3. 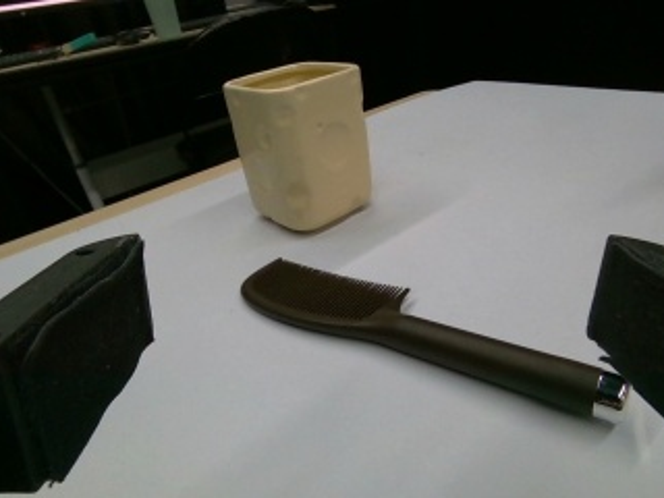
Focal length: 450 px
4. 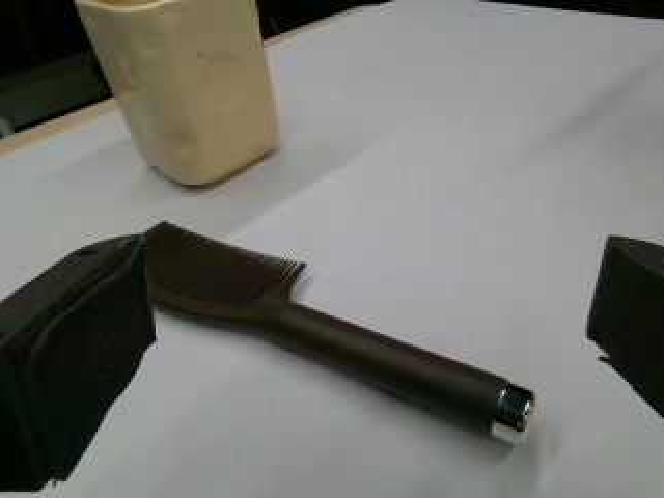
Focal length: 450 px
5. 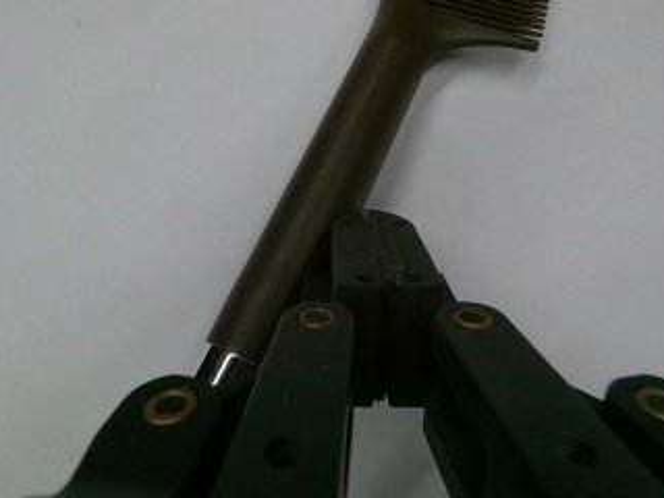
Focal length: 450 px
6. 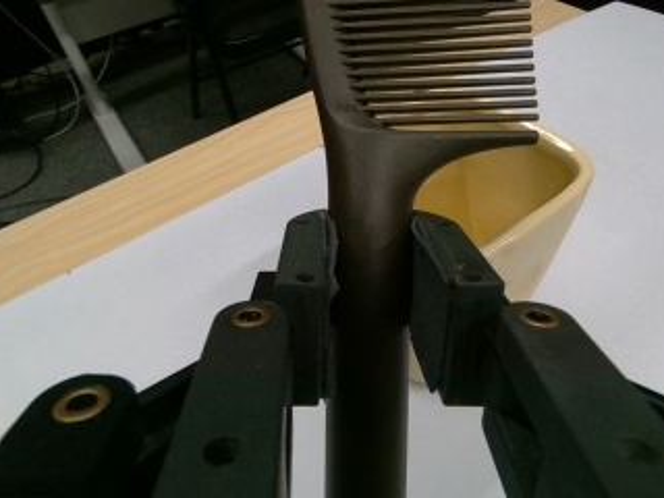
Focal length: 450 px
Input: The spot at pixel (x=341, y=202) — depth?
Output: 9.9 centimetres.
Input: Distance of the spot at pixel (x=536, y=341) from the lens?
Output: It's roughly 6.7 centimetres from the lens.
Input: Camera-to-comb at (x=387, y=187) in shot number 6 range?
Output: Depth: 9.7 centimetres.
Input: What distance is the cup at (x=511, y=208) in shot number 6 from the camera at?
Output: About 21.5 centimetres from the camera.
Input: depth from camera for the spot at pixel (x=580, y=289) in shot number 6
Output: The depth is 25.8 centimetres.
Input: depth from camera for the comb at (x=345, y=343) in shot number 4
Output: Around 17.2 centimetres.
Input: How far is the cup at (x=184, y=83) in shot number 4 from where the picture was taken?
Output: 24.5 centimetres.
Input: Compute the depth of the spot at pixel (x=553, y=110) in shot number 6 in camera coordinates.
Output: 36.6 centimetres from the camera.
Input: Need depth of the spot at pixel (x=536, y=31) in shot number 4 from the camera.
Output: The depth is 46.1 centimetres.
